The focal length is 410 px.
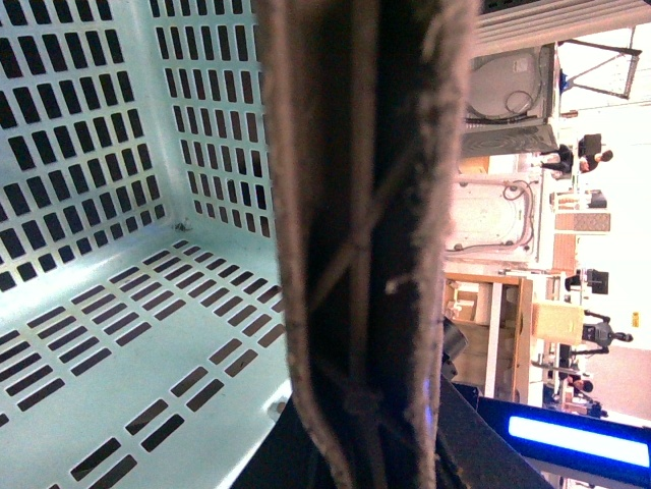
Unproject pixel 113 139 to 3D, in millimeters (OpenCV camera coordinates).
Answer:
(-85, -44, 161)

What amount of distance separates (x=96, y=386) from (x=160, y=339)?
0.97 inches

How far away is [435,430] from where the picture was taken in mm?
62

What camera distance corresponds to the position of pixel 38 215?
5.76 inches

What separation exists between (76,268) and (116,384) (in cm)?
6.0

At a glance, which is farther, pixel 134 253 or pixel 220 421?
pixel 134 253

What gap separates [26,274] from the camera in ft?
0.490

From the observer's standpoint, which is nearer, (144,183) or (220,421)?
(220,421)

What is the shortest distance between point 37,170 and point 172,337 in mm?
76

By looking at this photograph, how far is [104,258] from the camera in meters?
0.173

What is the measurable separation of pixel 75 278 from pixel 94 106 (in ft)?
0.225

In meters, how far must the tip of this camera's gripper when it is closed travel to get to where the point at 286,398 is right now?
0.044

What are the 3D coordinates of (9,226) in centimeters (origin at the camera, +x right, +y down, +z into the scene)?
(-11.0, -0.8, 14.0)

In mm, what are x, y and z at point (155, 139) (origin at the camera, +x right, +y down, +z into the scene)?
(-74, -48, 176)

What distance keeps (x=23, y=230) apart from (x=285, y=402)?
111mm

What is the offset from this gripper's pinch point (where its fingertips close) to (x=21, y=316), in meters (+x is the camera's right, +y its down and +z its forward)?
(-0.123, 0.004, 0.049)

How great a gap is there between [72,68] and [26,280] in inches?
3.11

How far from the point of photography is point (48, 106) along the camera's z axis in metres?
0.139

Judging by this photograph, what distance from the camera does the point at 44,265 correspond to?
0.504ft

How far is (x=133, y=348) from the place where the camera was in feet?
0.467

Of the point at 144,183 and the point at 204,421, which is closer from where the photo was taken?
the point at 204,421

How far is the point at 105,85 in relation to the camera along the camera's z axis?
0.152 meters

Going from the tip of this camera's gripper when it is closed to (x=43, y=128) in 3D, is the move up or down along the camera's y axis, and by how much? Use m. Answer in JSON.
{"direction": "up", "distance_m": 0.063}

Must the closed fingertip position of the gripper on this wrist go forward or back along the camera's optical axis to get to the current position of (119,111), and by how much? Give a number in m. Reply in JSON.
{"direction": "forward", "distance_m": 0.058}

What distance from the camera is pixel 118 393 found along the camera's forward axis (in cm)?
12.8
